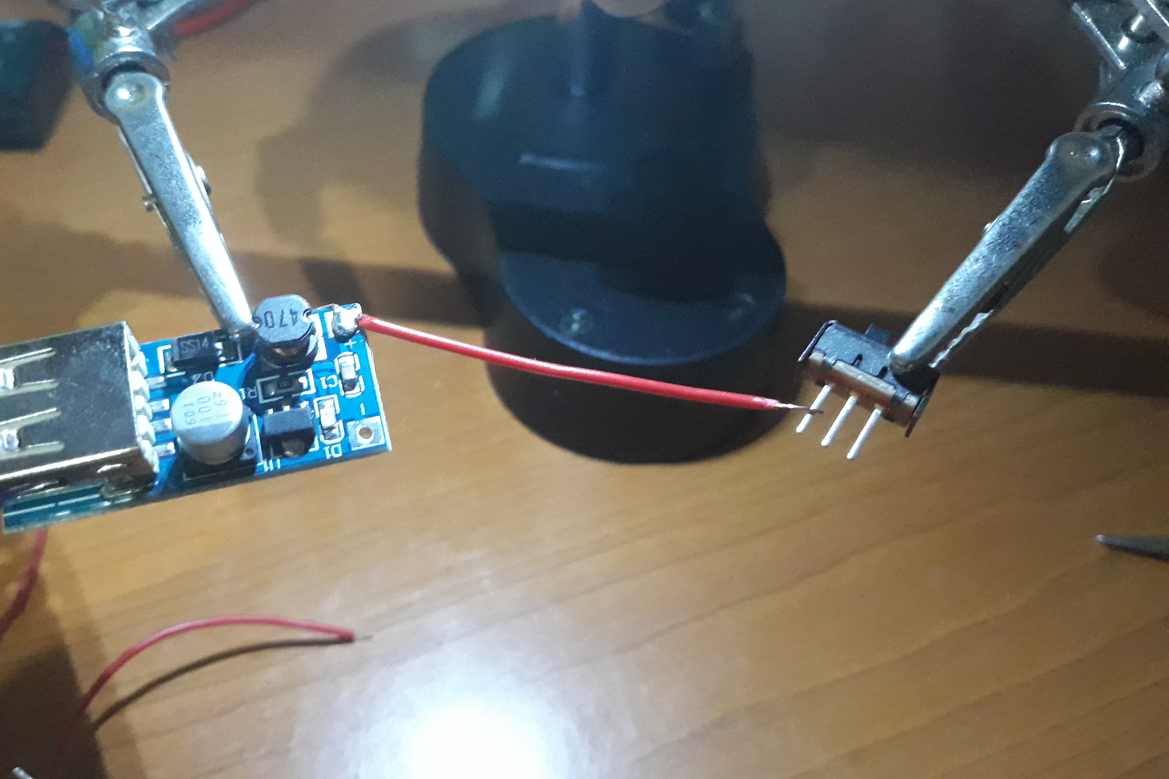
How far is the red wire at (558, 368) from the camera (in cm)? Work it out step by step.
Edges: (359, 318), (811, 412)
Real size: about 4.5 cm
Apparent size = sqrt((811 - 359)^2 + (412 - 318)^2) = 462 px
Focal length: about 1030 px
Distance from the camera = focal length * real size / apparent size = 1030 * 4.5 / 462 = 10.0 cm
